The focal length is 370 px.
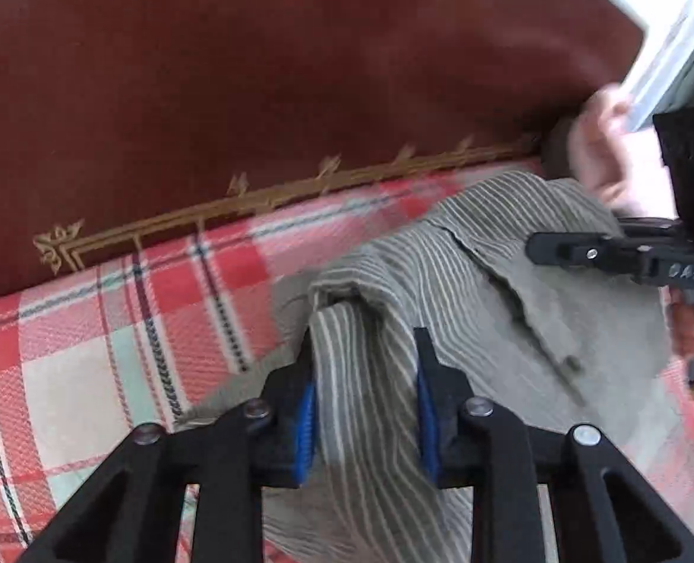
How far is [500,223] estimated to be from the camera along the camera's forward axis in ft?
0.610

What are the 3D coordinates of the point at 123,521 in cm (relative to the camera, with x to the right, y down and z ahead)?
(-4.4, 4.8, 5.0)

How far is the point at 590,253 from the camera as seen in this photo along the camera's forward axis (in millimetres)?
165

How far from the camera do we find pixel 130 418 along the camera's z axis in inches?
6.51

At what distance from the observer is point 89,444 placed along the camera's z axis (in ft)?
0.501

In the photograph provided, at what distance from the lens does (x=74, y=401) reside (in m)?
0.162

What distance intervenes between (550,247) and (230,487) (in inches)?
7.25

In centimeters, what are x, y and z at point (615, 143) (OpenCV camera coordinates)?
(24.6, -12.3, 24.9)

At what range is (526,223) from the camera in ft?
0.603

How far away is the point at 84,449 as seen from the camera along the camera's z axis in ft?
0.493

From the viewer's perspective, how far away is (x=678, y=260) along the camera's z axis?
5.55 inches

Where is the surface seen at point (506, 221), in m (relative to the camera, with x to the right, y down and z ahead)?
(0.088, -0.032, 0.186)

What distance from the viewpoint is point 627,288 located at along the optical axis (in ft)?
0.575
